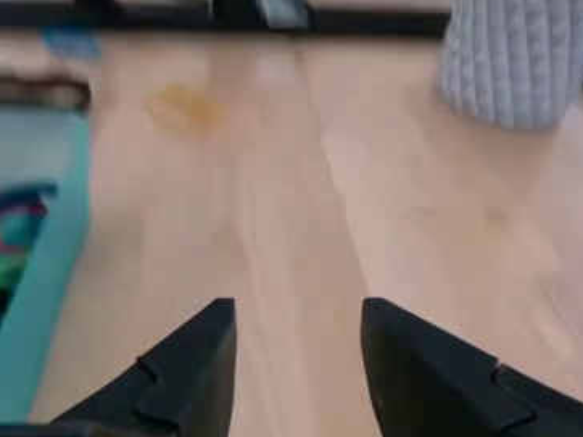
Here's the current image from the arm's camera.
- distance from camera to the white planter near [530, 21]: 41.6 cm
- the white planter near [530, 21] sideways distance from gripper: right: 21.7 cm
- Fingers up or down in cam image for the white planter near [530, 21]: up
